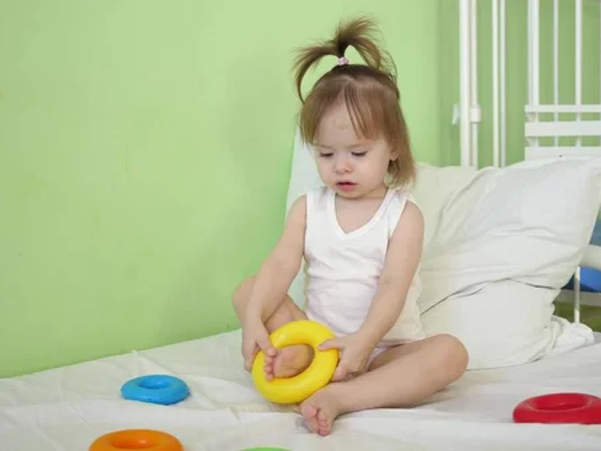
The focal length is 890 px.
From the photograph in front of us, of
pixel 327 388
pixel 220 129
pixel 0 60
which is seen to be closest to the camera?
pixel 327 388

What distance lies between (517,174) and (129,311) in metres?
0.81

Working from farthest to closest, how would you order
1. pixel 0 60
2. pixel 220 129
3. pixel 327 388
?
pixel 220 129
pixel 0 60
pixel 327 388

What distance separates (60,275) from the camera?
164cm

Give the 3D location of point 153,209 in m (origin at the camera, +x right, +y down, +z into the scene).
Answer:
(-0.29, -0.03, 1.77)

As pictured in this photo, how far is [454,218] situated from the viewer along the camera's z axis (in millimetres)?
1767

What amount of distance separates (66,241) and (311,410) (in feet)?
2.19

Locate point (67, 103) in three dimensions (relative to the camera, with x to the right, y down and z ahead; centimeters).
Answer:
(-42, -22, 162)

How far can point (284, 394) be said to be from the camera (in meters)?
1.29

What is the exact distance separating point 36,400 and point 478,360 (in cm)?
74

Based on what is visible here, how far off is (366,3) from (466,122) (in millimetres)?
384

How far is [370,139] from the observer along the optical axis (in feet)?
4.62

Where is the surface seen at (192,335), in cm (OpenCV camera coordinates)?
(-23, 23, 187)

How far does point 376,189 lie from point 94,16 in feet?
2.05

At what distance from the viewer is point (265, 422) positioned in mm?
1239

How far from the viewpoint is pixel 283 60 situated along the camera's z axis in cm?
197

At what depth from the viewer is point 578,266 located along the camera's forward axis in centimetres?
178

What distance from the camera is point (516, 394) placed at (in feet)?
4.48

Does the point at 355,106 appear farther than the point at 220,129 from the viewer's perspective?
No

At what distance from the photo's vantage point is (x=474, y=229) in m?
1.72

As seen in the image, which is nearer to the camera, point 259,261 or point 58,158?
point 58,158

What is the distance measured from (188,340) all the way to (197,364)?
27 centimetres

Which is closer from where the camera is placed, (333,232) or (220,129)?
(333,232)
